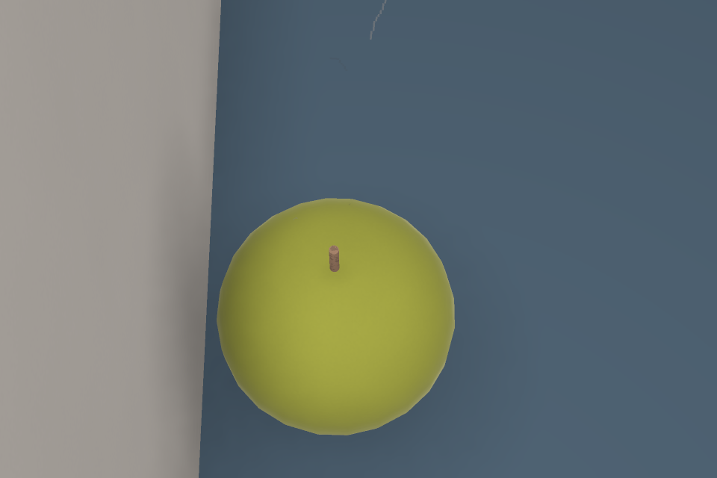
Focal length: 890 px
1. What depth does the camera see the surface at (338,310) at, in centimetres? Roughly is fine.
23cm
2. Need the farther of the surface at (46,436) and the surface at (713,255) from the camera.
the surface at (713,255)
3. The surface at (258,154) is further than the surface at (166,307) by how much, in centimetres? Roughly is fine.
10cm
